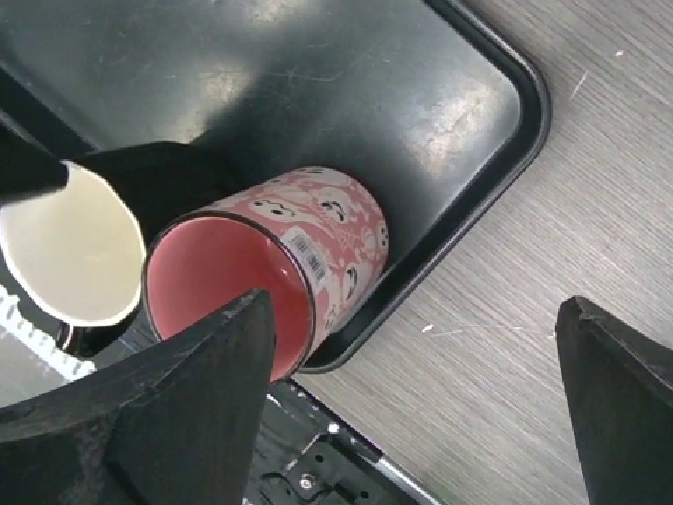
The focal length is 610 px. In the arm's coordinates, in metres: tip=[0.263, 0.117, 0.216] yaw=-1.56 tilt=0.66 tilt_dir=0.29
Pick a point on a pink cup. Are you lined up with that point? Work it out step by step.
Pink cup: at (291, 238)
Where the gripper would land if it went straight down: (490, 185)
Gap right in the picture ≈ -0.075 m
Gap up in the picture ≈ -0.012 m
Picture right, in the arm's axes = (cos(yaw), sin(yaw)) = (cos(-1.56), sin(-1.56)) = (0.011, -1.000)
Picture up, in the arm's axes = (-sin(yaw), cos(yaw)) = (1.000, 0.011)
Move = gap right · picture right + gap up · picture up = -0.075 · (0.011, -1.000) + (-0.012) · (1.000, 0.011) = (-0.013, 0.075) m
Goal = tip + move = (0.263, 0.117) + (-0.013, 0.075) = (0.250, 0.192) m
Distance to move = √((-0.013)² + 0.075²) = 0.076 m
Lined up (within 0.02 m)? 0.076 ≥ 0.02, so no
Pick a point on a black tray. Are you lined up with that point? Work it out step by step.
Black tray: at (217, 17)
Where the gripper would land if it went straight down: (490, 185)
Gap right in the picture ≈ -0.166 m
Gap up in the picture ≈ 0.091 m
Picture right, in the arm's axes = (cos(yaw), sin(yaw)) = (cos(-1.56), sin(-1.56)) = (0.011, -1.000)
Picture up, in the arm's axes = (-sin(yaw), cos(yaw)) = (1.000, 0.011)
Move = gap right · picture right + gap up · picture up = -0.166 · (0.011, -1.000) + 0.091 · (1.000, 0.011) = (0.089, 0.167) m
Goal = tip + move = (0.263, 0.117) + (0.089, 0.167) = (0.352, 0.284) m
Distance to move = √(0.089² + 0.167²) = 0.189 m
Lined up (within 0.02 m)? 0.189 ≥ 0.02, so no
